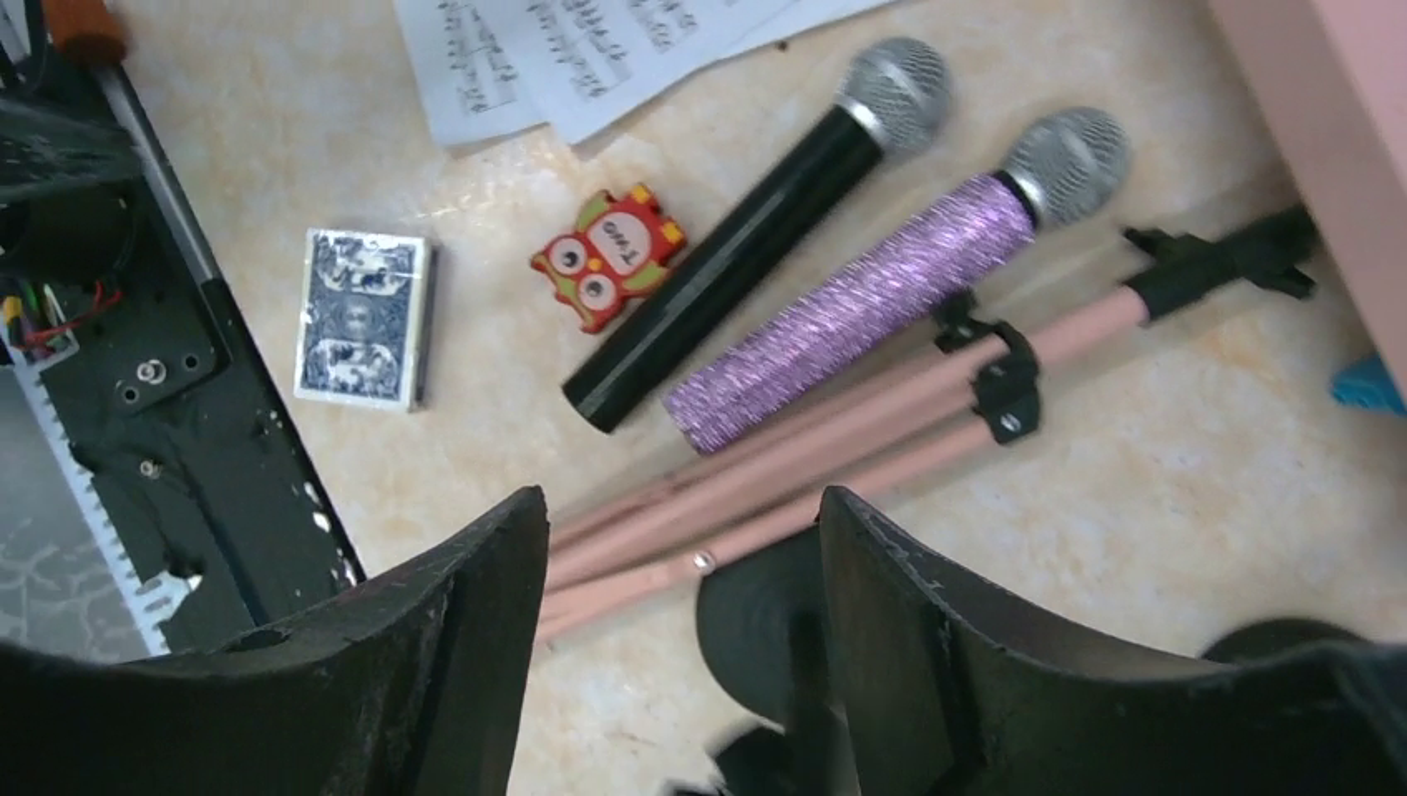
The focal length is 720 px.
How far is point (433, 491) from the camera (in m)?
0.385
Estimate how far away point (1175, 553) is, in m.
0.353
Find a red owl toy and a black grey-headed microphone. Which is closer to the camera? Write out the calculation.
Red owl toy: at (603, 264), depth ≈ 35.4 cm
Black grey-headed microphone: at (886, 116), depth ≈ 31.5 cm
Depths: 31.5 < 35.4
Answer: black grey-headed microphone
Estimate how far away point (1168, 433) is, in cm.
35.1
